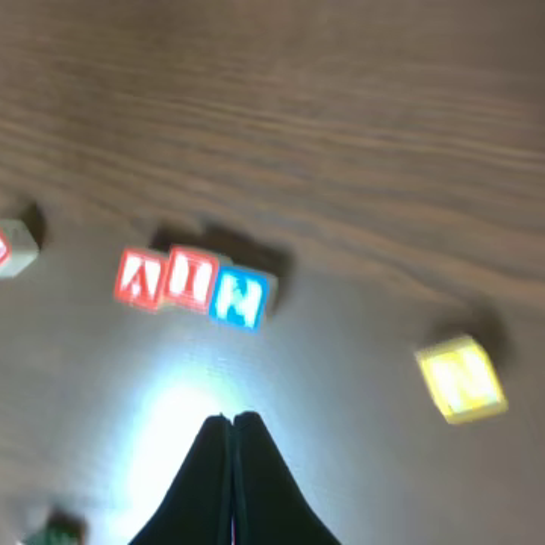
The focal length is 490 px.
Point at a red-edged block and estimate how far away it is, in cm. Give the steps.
Pixel: (141, 274)
Endpoints: (135, 306), (149, 251)
Size in the image = √((149 − 135)² + (306 − 251)²) = 57 px
True size ≈ 3.4 cm
Distance from the camera = focal length × true size ÷ size in the image = 490 × 3.4 ÷ 57 = 29.2 cm
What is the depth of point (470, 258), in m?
0.269
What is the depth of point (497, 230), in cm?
26.5
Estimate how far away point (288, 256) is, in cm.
29.8
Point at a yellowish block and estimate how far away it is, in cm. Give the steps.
Pixel: (453, 362)
Endpoints: (430, 393), (492, 369)
Size in the image = √((492 − 430)² + (393 − 369)²) = 66 px
True size ≈ 3.2 cm
Distance from the camera = focal length × true size ÷ size in the image = 490 × 3.2 ÷ 66 = 23.8 cm
